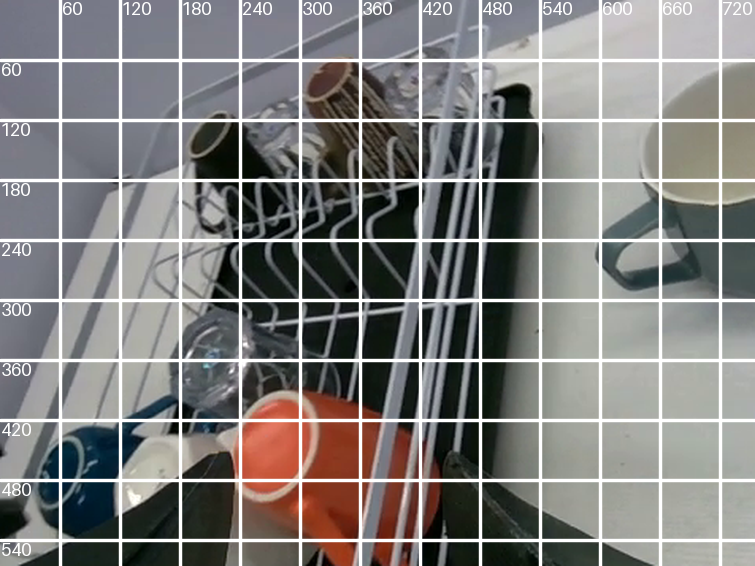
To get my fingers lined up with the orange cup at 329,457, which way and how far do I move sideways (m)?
Left 0.004 m
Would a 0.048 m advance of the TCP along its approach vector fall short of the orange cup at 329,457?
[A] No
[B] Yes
B
